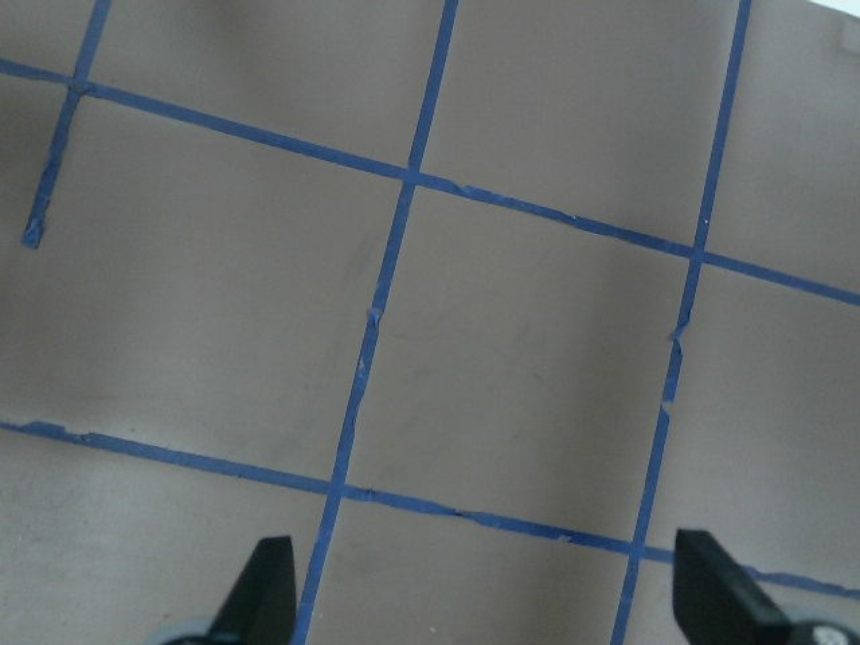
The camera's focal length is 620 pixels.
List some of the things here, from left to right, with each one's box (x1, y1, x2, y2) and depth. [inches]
1. blue tape: [0, 58, 73, 85], 17.0 in
2. blue tape: [642, 547, 860, 601], 19.2 in
3. blue tape: [704, 253, 860, 306], 20.1 in

